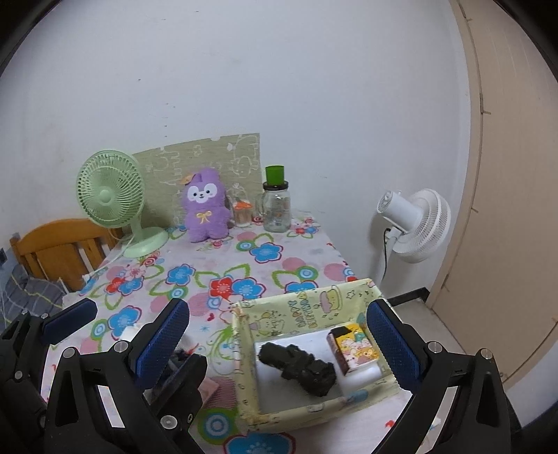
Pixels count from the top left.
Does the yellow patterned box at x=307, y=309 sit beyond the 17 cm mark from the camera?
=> Yes.
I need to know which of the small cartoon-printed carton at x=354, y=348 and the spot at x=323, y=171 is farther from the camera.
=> spot at x=323, y=171
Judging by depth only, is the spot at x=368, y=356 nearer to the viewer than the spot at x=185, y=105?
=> Yes.
